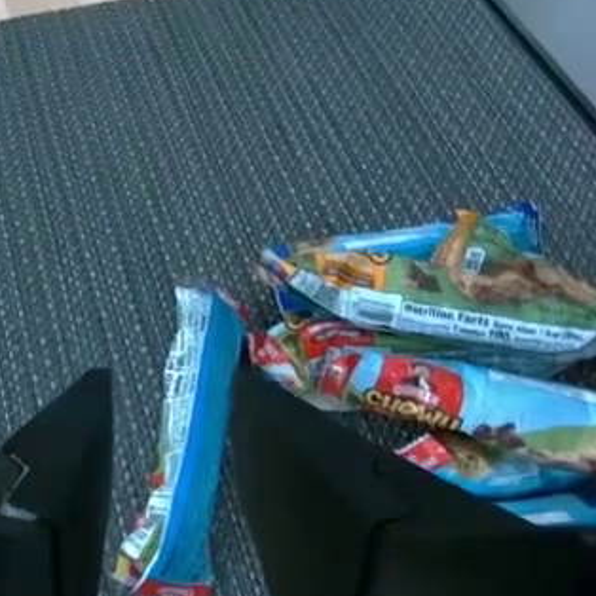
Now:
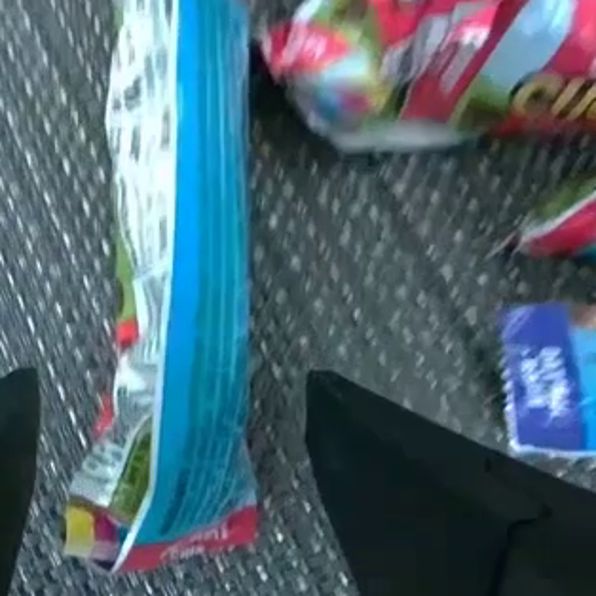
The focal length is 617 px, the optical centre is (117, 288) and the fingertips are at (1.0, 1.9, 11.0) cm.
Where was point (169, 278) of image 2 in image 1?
[183, 455]
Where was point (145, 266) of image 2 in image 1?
[172, 448]
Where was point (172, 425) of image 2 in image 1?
[173, 522]
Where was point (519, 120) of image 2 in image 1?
[372, 406]
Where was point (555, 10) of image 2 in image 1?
[375, 361]
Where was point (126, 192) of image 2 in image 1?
[169, 410]
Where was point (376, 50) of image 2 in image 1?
[303, 359]
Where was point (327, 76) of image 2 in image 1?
[277, 368]
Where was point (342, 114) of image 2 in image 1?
[285, 387]
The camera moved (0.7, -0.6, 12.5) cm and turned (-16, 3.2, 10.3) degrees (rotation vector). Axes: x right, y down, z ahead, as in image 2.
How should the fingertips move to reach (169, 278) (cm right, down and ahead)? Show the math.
Match in image 1: (183, 455)
Lens distortion: small
Corrected for the turn = (183, 455) rotated by (16, -3.2, -10.3) degrees = (159, 268)
Disparity in x = 159 − 169 = -10 px
Pixels from centre = 159 − 117 = 42 px
Depth = (focal length × move right − pixels from centre × move ahead) / disparity = (617 × 0.7 − 42 × 12.5) / (-10) = (431.9 − 525) / (-10) = -93.1 / (-10) = 9.3 cm
Right of the camera = (x − centre x) × depth / focal length = (169 − 117) × 9.3 / 617 = 0.8 cm
Down from the camera = (y − centre y) × depth / focal length = (278 − 288) × 9.3 / 617 = -0.2 cm
From the fingertips = (right, down, depth) − fingertips = (0.8, -0.2, 9.3) − (1.0, 1.9, 11.0) = (-0.2, -2.1, -1.7) cm
Would closing now pinch that exact spot? no
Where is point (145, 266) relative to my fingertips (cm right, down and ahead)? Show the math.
Match in image 1: (172, 448)
Lens distortion: small
Corrected for the turn = (172, 448) rotated by (16, -3.2, -10.3) degrees = (148, 264)
Disparity in x = 148 − 145 = 3 px, too small to triangulate
Depth by eye ≈ 10.9 cm
Right of the camera = (x − centre x) × depth / focal length = (145 − 117) × 10.9 / 617 = 0.5 cm
Down from the camera = (y − centre y) × depth / focal length = (266 − 288) × 10.9 / 617 = -0.4 cm
From the fingertips = (right, down, depth) − fingertips = (0.5, -0.4, 10.9) − (1.0, 1.9, 11.0) = (-0.5, -2.3, -0.1) cm
Would closing now pinch that exact spot? no
